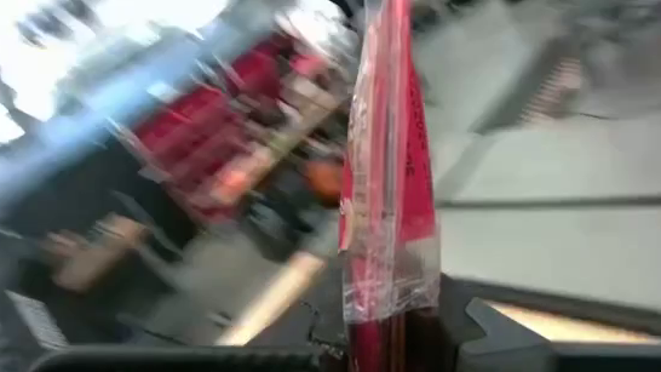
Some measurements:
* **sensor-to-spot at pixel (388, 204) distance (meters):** 0.07
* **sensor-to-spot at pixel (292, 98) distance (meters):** 3.83
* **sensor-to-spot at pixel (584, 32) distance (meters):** 2.58
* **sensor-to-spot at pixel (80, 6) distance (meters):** 3.36
